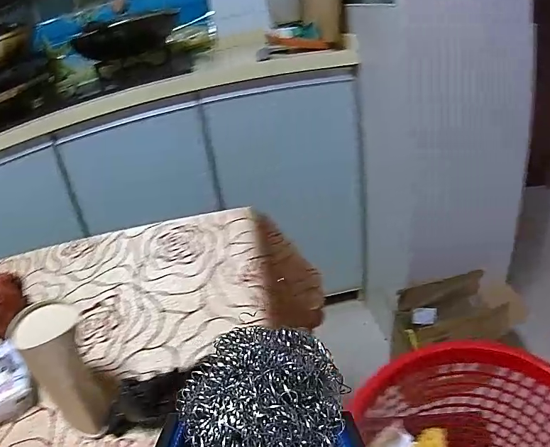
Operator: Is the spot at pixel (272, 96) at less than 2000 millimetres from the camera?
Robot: Yes.
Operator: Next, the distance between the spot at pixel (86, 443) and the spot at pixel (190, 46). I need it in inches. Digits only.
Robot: 53.9
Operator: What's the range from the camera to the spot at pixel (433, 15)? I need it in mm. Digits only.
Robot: 724
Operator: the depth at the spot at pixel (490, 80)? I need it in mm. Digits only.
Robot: 799
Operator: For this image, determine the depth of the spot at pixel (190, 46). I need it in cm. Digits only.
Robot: 139.0
